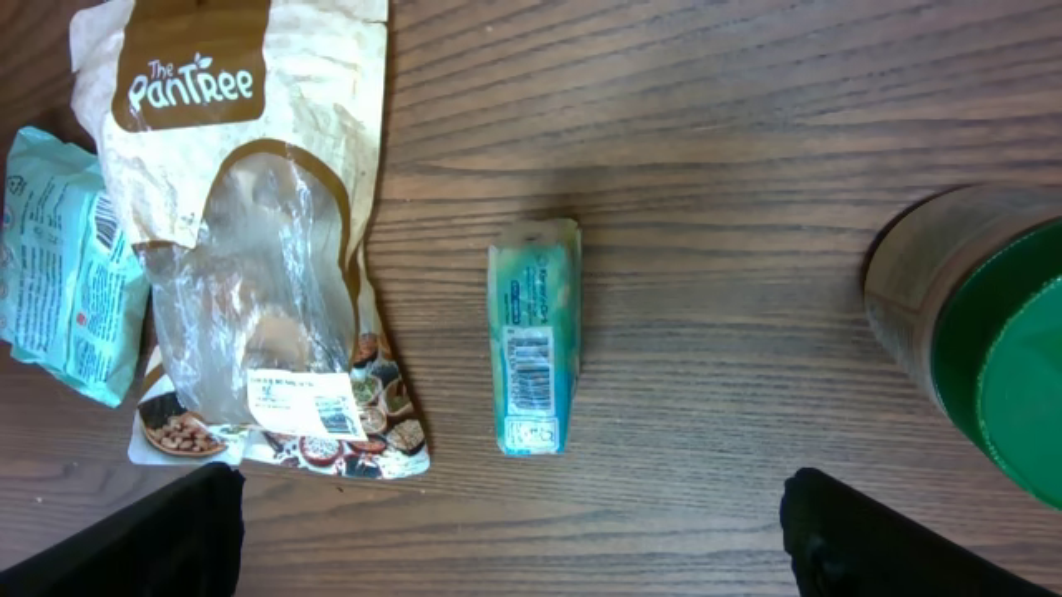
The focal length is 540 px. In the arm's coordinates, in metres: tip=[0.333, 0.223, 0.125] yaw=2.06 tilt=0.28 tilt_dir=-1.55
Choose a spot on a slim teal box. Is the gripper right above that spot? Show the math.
Slim teal box: at (535, 345)
Where the gripper would land: (609, 288)
Gap right in the picture ≈ -0.018 m
Gap up in the picture ≈ -0.006 m
Picture right, in the arm's axes = (cos(yaw), sin(yaw)) = (cos(2.06), sin(2.06)) = (-0.470, 0.883)
Picture up, in the arm's axes = (-sin(yaw), cos(yaw)) = (-0.883, -0.470)
Move = gap right · picture right + gap up · picture up = -0.018 · (-0.470, 0.883) + (-0.006) · (-0.883, -0.470) = (0.014, -0.013) m
Goal = tip + move = (0.333, 0.223) + (0.014, -0.013) = (0.347, 0.210) m
Distance to move = √(0.014² + (-0.013)²) = 0.019 m
Lined up (within 0.02 m)? 0.019 < 0.02, so yes
